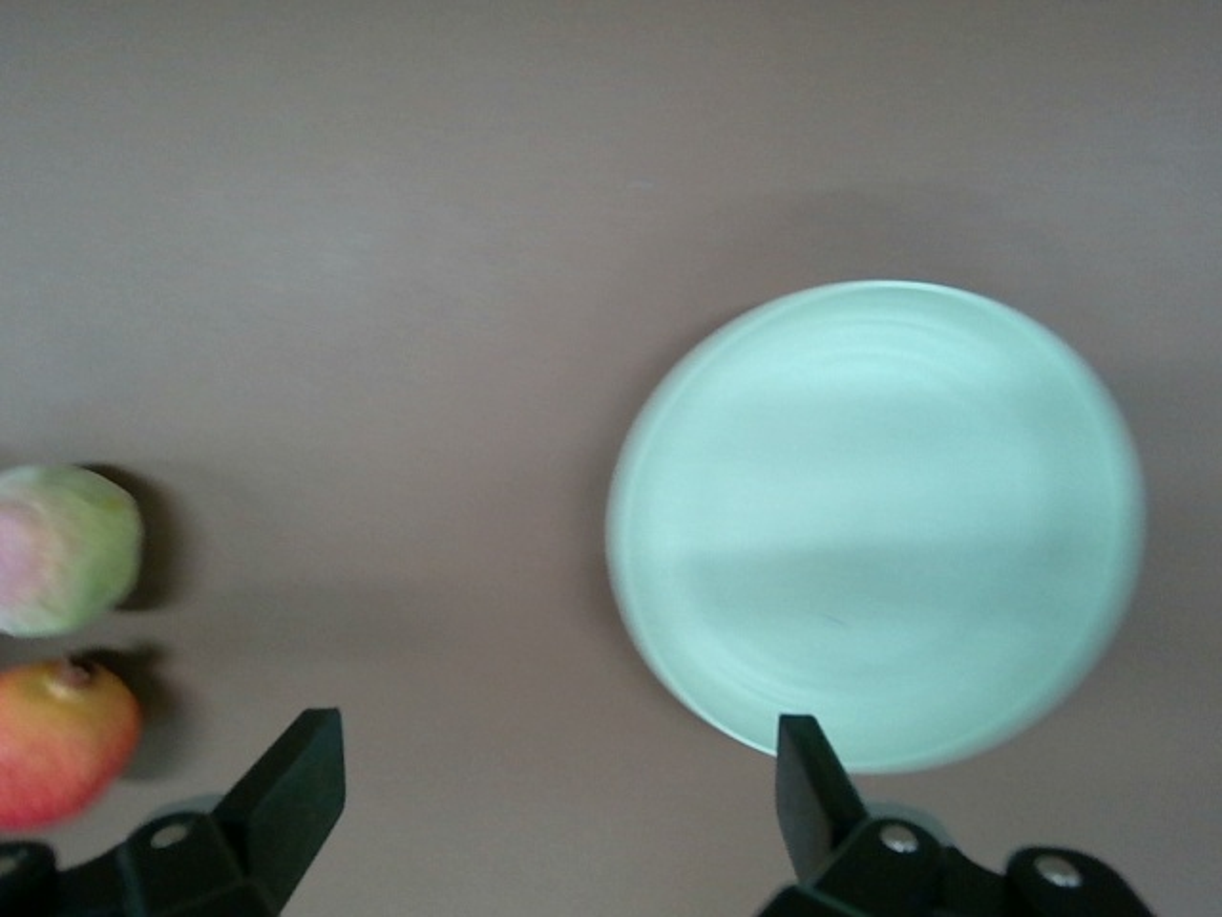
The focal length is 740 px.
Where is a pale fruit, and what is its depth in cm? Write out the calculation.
Position in the image: (62, 549)
Opposite edges: (71, 467), (71, 631)
Size in the image = 631 - 467 = 164 px
Physical size ≈ 7.5 cm
Depth = focal length × physical size / size in the image = 740 × 7.5 / 164 = 33.8 cm
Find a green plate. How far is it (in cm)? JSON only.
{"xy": [879, 516], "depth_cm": 34.3}
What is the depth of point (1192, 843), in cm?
36.0
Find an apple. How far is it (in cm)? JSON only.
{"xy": [58, 738], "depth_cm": 34.1}
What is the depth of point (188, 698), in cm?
39.0
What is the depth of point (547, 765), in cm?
38.0
